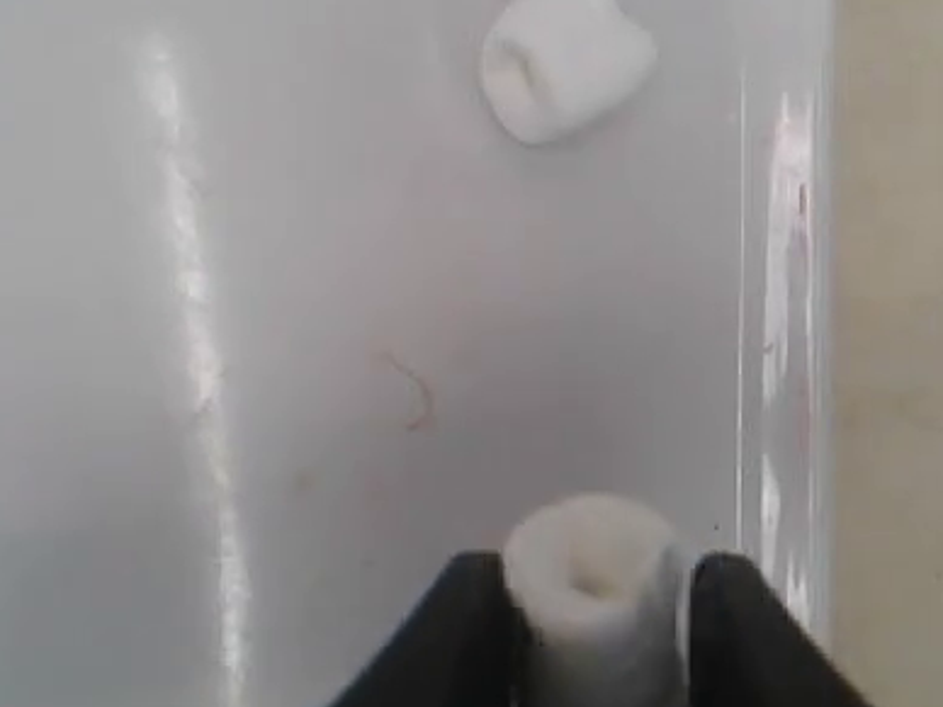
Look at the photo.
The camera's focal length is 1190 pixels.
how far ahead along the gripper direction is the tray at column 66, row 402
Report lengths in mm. About 43 millimeters.
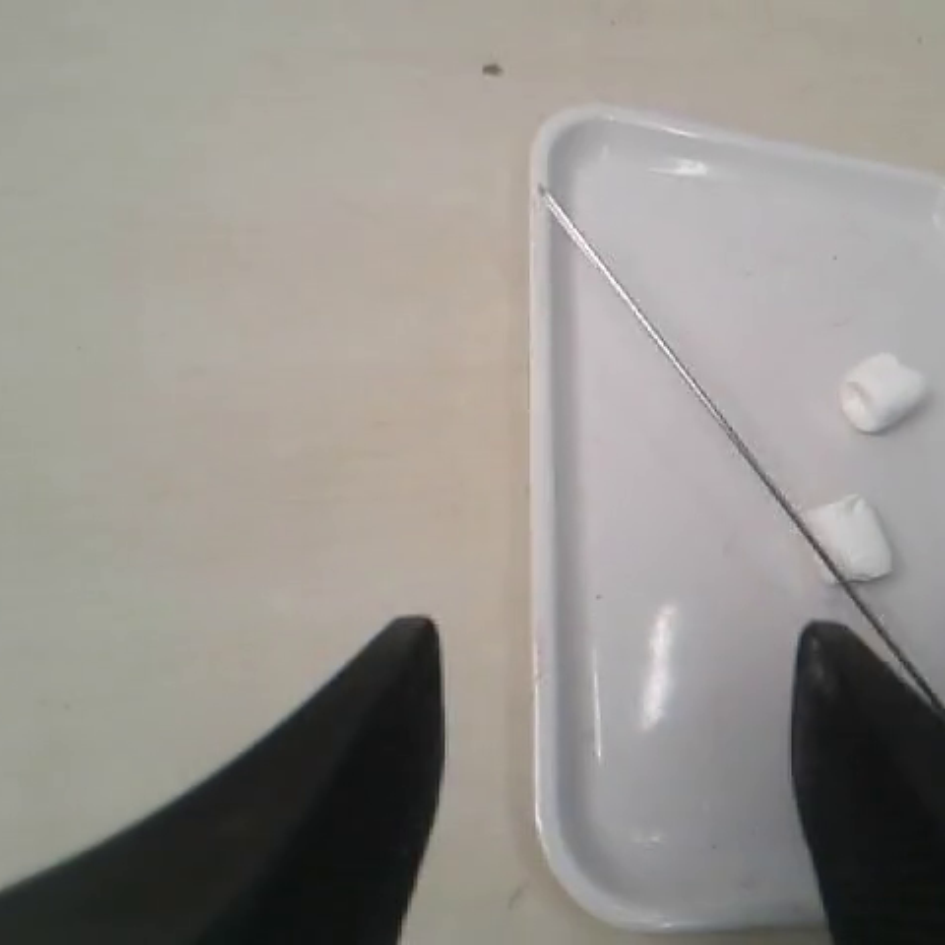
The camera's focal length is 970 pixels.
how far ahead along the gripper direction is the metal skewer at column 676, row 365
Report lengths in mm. About 214 millimeters.
